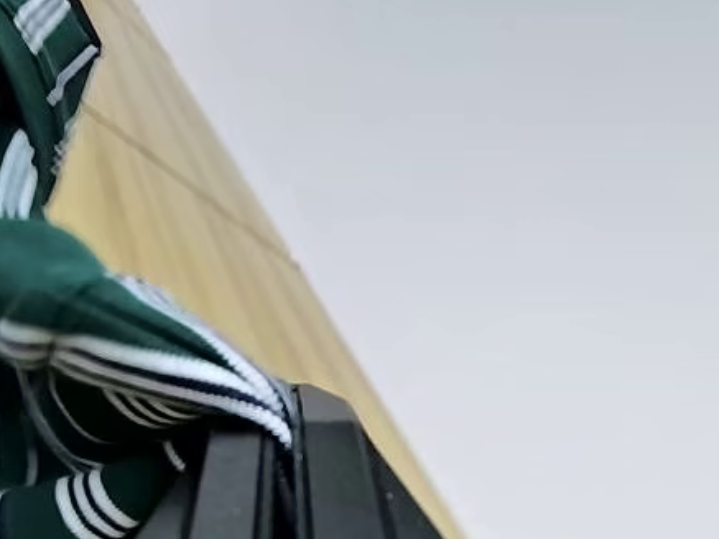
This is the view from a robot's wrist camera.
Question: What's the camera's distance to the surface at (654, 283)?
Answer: 579 millimeters

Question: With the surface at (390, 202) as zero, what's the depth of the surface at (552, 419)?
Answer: -197 millimeters

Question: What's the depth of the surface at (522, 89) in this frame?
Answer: 723 millimeters

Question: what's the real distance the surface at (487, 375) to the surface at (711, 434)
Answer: 219 millimeters

